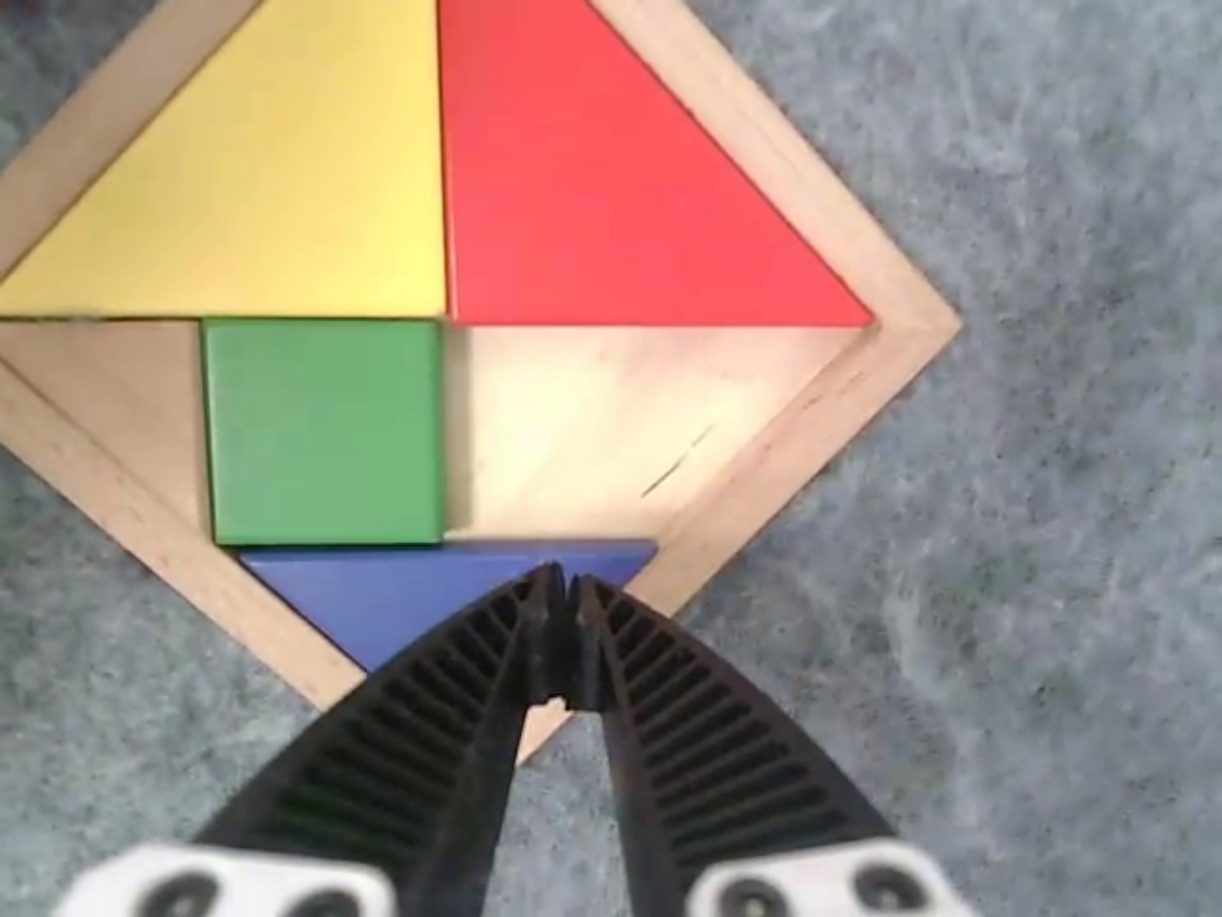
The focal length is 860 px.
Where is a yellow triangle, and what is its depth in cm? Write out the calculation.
Location: (277, 191)
Edge pixels: (222, 48), (222, 314)
Size in pixels = 314 - 48 = 266 px
True size ≈ 3.9 cm
Distance = focal length * true size / size in pixels = 860 * 3.9 / 266 = 12.6 cm
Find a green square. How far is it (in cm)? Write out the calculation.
Location: (325, 405)
Edge pixels: (208, 433), (441, 429)
Size in pixels = sqrt((441 - 208)^2 + (433 - 429)^2) = 233 px
True size ≈ 3.6 cm
Distance = focal length * true size / size in pixels = 860 * 3.6 / 233 = 13.3 cm
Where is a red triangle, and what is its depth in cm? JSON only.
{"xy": [596, 205], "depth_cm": 13.5}
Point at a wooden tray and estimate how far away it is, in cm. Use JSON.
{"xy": [669, 434], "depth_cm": 14.9}
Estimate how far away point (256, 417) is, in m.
0.137
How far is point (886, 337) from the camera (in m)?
0.143
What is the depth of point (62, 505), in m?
0.143
